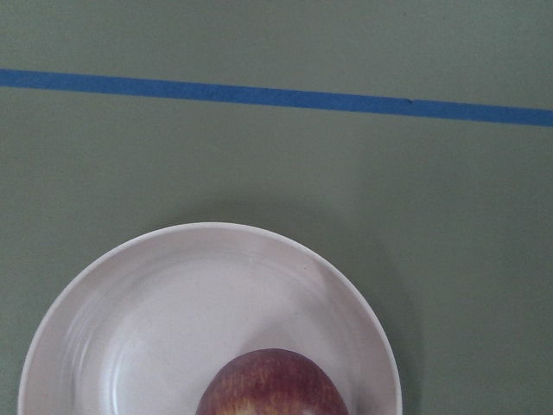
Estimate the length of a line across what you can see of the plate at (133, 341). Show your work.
True span ≈ 17.3 cm
Opposite edges: (43, 318), (376, 318)
Apparent span = 376 - 43 = 333 px
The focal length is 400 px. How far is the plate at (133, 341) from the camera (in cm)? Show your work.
Distance from the camera = focal length · true span / apparent span = 400 · 17.3 / 333 = 20.8 cm
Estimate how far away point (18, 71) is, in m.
0.23
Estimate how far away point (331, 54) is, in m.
0.24
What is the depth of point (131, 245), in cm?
20.9
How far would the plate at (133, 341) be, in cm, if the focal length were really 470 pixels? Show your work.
Distance from the camera = focal length · true span / apparent span = 470 · 17.3 / 333 = 24.4 cm
